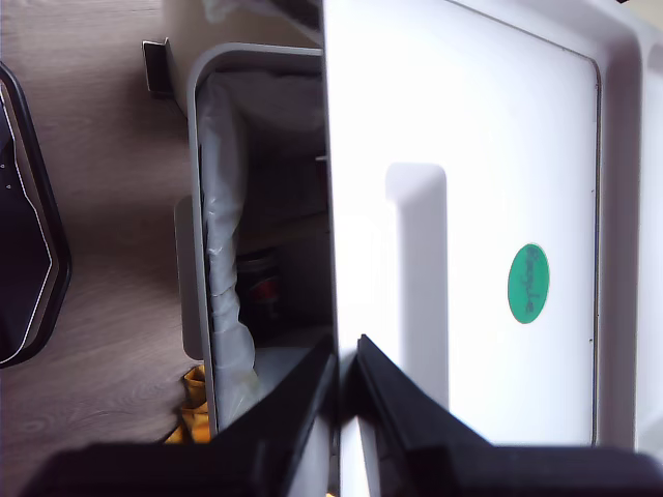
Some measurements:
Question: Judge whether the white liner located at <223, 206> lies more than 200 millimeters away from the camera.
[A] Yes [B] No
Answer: A

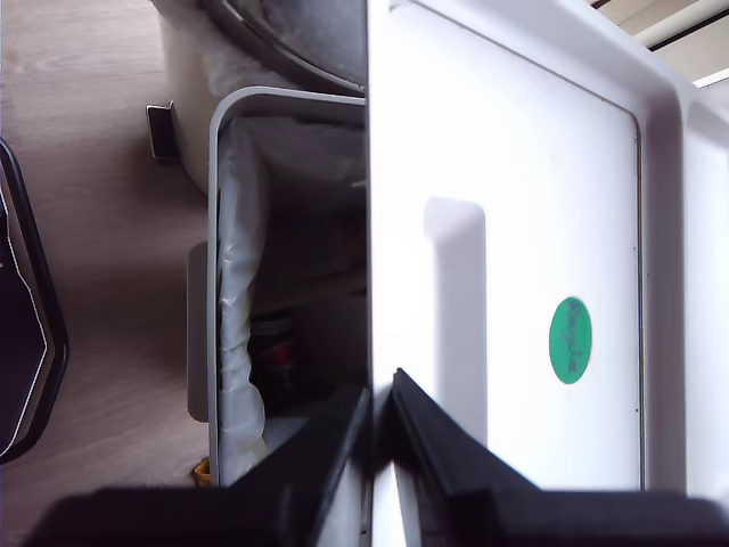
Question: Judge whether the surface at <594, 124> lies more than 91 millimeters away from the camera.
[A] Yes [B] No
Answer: A

